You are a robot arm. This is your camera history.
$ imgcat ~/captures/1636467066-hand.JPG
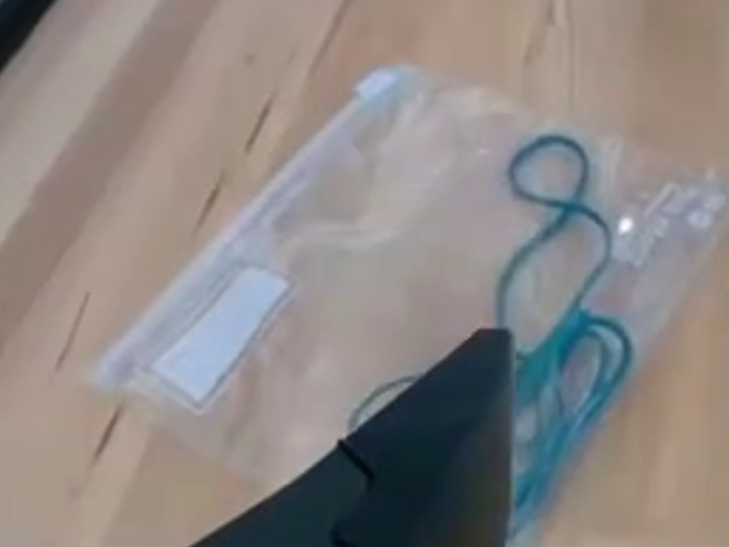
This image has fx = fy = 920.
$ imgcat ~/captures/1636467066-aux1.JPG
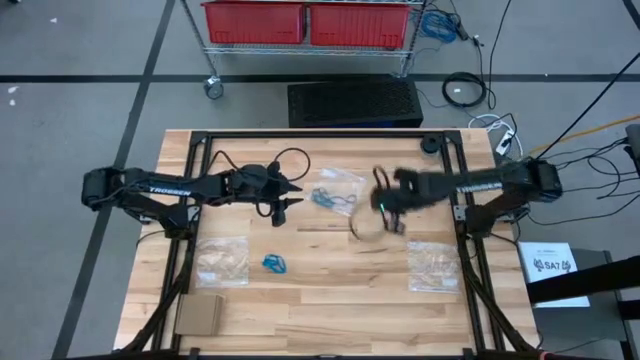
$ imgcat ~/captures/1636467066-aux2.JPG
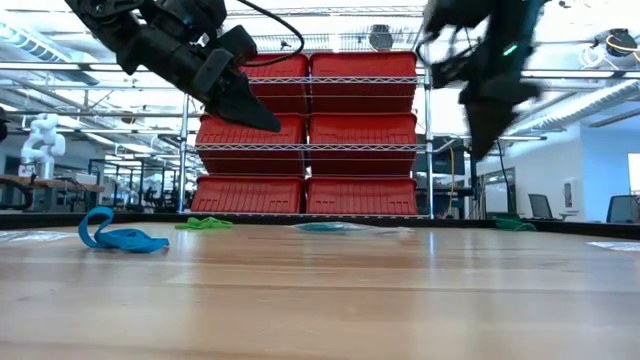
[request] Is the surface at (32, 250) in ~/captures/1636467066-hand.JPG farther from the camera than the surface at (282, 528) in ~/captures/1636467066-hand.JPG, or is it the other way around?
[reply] the surface at (32, 250) in ~/captures/1636467066-hand.JPG
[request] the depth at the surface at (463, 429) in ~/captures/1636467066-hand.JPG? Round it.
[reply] approximately 0.08 m
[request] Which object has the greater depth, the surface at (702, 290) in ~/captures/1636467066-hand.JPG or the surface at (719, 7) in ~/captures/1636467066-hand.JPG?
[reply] the surface at (719, 7) in ~/captures/1636467066-hand.JPG
